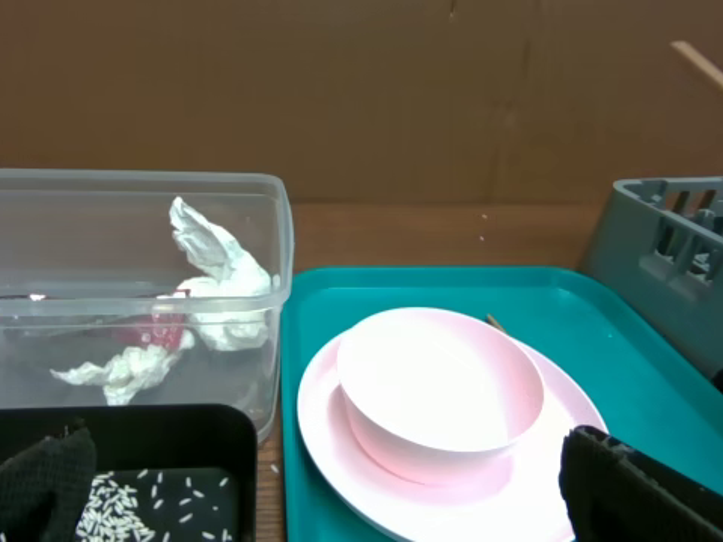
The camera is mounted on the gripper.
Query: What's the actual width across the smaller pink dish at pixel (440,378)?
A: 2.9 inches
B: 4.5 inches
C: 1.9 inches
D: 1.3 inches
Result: B
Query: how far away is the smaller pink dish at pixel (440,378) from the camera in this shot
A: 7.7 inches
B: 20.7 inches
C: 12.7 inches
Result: C
